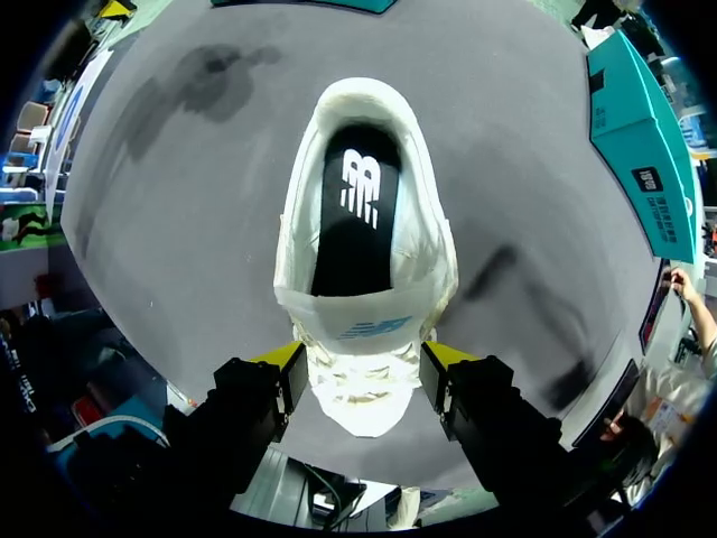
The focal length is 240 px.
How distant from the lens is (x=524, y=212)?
212 millimetres

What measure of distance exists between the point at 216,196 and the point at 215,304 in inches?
4.65

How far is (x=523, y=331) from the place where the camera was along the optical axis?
0.223 m

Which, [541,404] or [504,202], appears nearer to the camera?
[504,202]

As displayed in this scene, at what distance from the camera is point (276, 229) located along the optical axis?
0.217 m

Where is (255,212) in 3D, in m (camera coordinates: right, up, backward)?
(-0.107, 0.045, -0.216)

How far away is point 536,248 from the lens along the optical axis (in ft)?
0.705

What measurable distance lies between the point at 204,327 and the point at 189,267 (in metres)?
0.073

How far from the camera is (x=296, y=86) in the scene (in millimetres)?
203

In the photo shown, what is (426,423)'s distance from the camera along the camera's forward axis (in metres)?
0.234

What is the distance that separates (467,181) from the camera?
8.30 inches

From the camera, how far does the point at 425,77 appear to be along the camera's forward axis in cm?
20.0

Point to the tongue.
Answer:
(364, 319)

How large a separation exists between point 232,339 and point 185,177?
199 mm

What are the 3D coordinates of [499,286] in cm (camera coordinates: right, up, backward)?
(14.1, -3.0, -21.9)

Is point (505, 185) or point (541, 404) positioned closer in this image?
point (505, 185)

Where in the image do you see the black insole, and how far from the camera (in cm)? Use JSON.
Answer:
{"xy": [356, 214], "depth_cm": 17.3}

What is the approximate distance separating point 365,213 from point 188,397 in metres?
0.367
